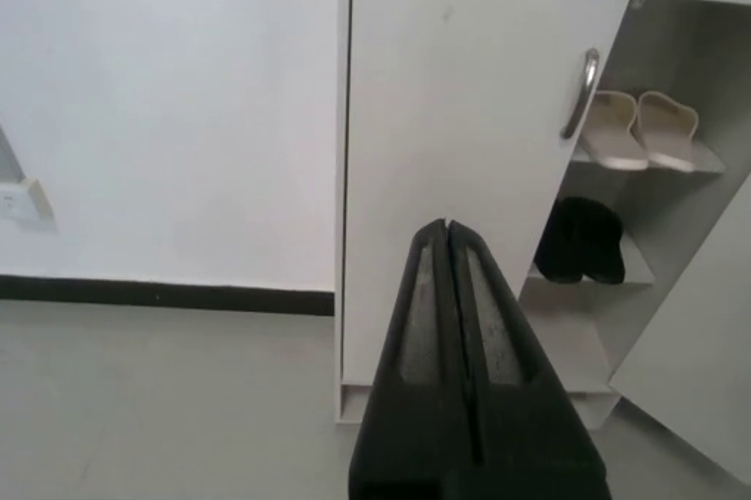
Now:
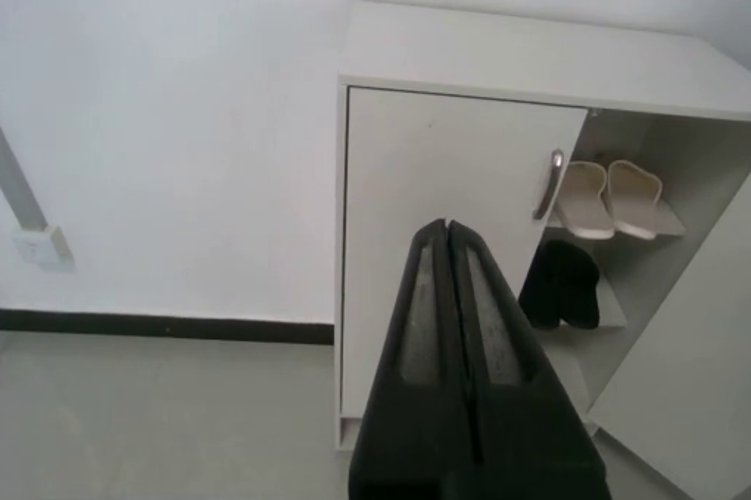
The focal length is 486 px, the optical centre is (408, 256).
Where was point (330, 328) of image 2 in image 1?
[330, 297]
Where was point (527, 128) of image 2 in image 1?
[560, 19]
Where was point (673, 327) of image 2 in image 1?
[710, 276]
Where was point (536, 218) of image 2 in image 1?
[564, 137]
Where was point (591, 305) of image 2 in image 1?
[614, 261]
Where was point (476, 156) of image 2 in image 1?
[499, 55]
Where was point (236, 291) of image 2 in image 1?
[229, 255]
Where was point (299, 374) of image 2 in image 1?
[297, 345]
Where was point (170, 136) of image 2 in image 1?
[155, 72]
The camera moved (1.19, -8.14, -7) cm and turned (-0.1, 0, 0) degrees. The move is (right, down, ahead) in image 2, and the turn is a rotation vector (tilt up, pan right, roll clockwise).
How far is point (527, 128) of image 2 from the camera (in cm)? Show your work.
Same point in image 1: (560, 19)
Lens distortion: small
Corrected for the turn = (560, 19) rotated by (0.1, 0, 0) degrees = (560, 18)
Shift in y = 18 − 128 = -110 px
Pixels from centre = 18 − 256 = -238 px
Depth = (focal length × move down − pixels from centre × move ahead) ÷ shift = (486 × (-8.14) − (-238) × (-7)) ÷ (-110) = (-3956.04 − 1666) ÷ (-110) = -5622.04 ÷ (-110) = 51.1 cm
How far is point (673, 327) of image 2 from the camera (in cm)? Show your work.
Same point in image 1: (710, 276)
Lens distortion: small
Corrected for the turn = (710, 276) rotated by (0.1, 0, 0) degrees = (710, 275)
Shift in y = 275 − 327 = -52 px
Pixels from centre = 275 − 256 = 19 px
Depth = (focal length × move down − pixels from centre × move ahead) ÷ shift = (486 × (-8.14) − 19 × (-7)) ÷ (-52) = (-3956.04 − (-133)) ÷ (-52) = -3823.04 ÷ (-52) = 73.5 cm
